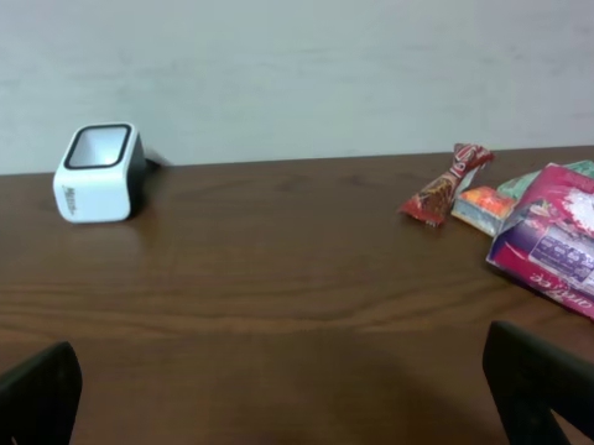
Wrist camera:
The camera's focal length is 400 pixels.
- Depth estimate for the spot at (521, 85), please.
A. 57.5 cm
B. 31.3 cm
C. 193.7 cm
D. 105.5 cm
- A
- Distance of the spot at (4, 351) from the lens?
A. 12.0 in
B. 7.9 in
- A
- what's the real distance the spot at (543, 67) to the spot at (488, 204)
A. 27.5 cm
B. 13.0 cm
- A
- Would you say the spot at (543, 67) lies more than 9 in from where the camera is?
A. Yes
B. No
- A
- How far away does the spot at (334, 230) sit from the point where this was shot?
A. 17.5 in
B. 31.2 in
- A
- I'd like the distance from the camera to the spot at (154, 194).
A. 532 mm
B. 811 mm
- A
